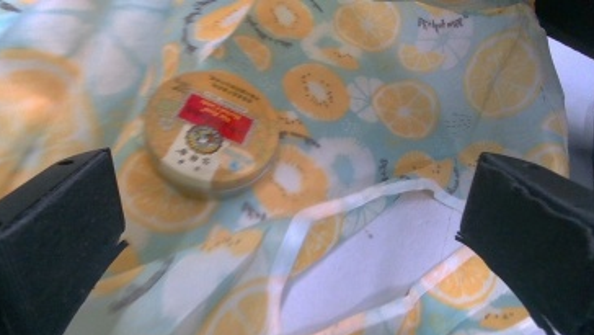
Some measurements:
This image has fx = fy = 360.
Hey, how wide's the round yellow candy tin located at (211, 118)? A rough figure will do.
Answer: roughly 0.07 m
